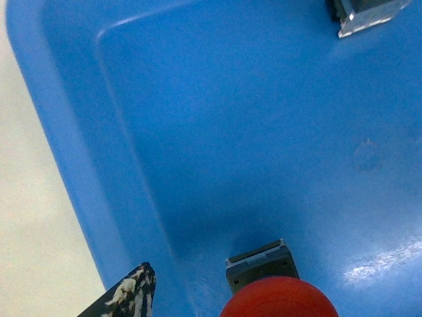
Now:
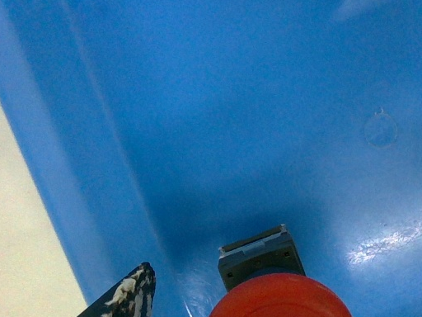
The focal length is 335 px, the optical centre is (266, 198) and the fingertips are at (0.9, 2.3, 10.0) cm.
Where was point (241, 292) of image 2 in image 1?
[246, 292]
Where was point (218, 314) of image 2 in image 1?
[228, 310]
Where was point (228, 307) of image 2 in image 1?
[236, 304]
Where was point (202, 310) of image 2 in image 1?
[209, 316]
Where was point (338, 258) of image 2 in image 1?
[331, 270]
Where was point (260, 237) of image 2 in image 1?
[261, 250]
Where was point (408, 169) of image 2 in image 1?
[392, 191]
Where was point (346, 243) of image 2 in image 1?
[338, 256]
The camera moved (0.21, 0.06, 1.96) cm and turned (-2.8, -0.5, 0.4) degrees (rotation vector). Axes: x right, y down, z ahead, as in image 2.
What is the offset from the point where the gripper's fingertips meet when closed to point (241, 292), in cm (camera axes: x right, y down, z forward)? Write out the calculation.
Match in image 1: (246, 292)
Lens distortion: small
Without the rotation = (246, 292) rotated by (2.8, 0.5, -0.4) degrees = (250, 275)
Parallax in y = 275 - 292 = -17 px
Pixels from centre = 275 - 198 = 77 px
Depth = (focal length × move down - pixels from centre × move ahead) / parallax = (335 × 0.06 - 77 × 1.96) / (-17) = (20.1 - 150.92) / (-17) = -130.82 / (-17) = 7.7 cm
Right of the camera = (x - centre x) × depth / focal length = (241 - 266) × 7.7 / 335 = -0.6 cm
Down from the camera = (y - centre y) × depth / focal length = (292 - 198) × 7.7 / 335 = 2.2 cm
Offset = (right, down, depth) - fingertips = (-0.6, 2.2, 7.7) - (0.9, 2.3, 10.0) = (-1.5, -0.1, -2.3) cm
Between the fingers? maybe
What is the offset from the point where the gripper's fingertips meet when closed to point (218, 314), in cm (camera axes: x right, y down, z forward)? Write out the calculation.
Match in image 1: (228, 310)
Lens distortion: small
Without the rotation = (228, 310) rotated by (2.8, 0.5, -0.4) degrees = (232, 292)
Parallax in y = 292 - 314 = -22 px
Pixels from centre = 292 - 198 = 94 px
Depth = (focal length × move down - pixels from centre × move ahead) / parallax = (335 × 0.06 - 94 × 1.96) / (-22) = (20.1 - 184.24) / (-22) = -164.14 / (-22) = 7.5 cm
Right of the camera = (x - centre x) × depth / focal length = (218 - 266) × 7.5 / 335 = -1.1 cm
Down from the camera = (y - centre y) × depth / focal length = (314 - 198) × 7.5 / 335 = 2.6 cm
Offset = (right, down, depth) - fingertips = (-1.1, 2.6, 7.5) - (0.9, 2.3, 10.0) = (-2.0, 0.3, -2.5) cm
Between the fingers? maybe
